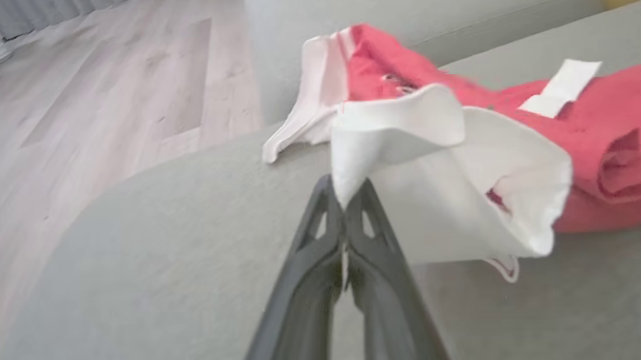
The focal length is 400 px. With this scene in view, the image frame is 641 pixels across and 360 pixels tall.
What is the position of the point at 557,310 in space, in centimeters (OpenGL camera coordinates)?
(12.0, -6.6, -19.9)

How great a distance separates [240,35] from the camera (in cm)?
184.9

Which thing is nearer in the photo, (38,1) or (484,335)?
(484,335)

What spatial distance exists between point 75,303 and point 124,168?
3.202ft

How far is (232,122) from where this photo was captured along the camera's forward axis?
4.067ft

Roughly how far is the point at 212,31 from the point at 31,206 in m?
1.19

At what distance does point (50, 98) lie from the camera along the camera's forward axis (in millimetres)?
1872

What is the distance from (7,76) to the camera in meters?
2.42

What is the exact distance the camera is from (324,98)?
351 mm

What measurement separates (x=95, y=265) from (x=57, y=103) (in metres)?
1.79

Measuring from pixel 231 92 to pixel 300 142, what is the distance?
1.09 m

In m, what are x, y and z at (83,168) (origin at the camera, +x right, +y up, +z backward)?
(-0.733, 0.037, -1.279)

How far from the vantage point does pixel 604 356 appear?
18.0cm

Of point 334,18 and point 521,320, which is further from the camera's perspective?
point 334,18

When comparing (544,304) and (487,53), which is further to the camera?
(487,53)

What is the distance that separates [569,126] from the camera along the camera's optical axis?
209 mm

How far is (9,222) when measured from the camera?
3.801ft
